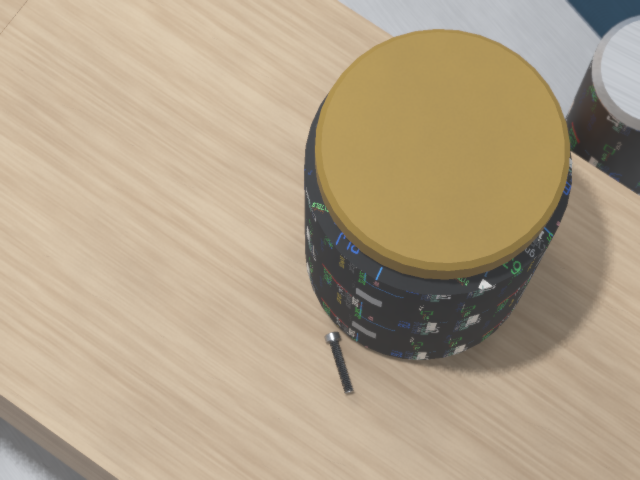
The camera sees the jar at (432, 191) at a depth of 512 millimetres.
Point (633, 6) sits 1725 millimetres from the camera.
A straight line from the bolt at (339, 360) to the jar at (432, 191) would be 133 millimetres long.
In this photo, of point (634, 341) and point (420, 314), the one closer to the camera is point (420, 314).
